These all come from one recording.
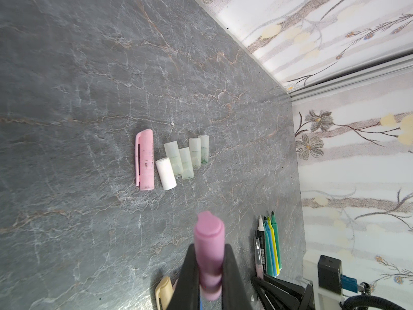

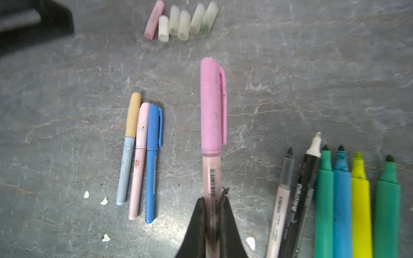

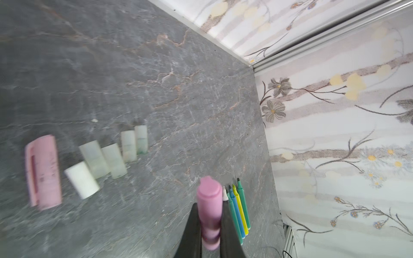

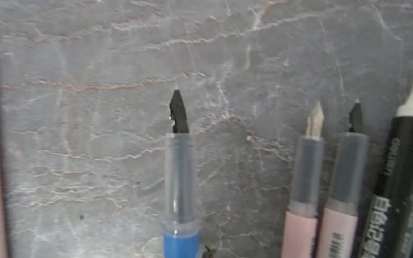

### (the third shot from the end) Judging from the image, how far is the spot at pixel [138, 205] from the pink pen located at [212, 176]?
Best guess: 0.147 metres.

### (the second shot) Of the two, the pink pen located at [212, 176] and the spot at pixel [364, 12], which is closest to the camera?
The pink pen located at [212, 176], by the look of it.

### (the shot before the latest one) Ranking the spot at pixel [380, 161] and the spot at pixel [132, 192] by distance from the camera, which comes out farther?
the spot at pixel [380, 161]

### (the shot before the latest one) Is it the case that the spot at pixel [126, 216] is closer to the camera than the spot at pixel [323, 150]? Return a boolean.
True

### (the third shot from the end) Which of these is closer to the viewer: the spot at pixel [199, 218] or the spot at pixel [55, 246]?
The spot at pixel [199, 218] is nearer.

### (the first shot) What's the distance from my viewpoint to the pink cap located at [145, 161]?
About 0.172 metres from the camera.

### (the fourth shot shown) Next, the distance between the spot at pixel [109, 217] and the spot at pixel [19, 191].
That's roughly 0.057 metres.

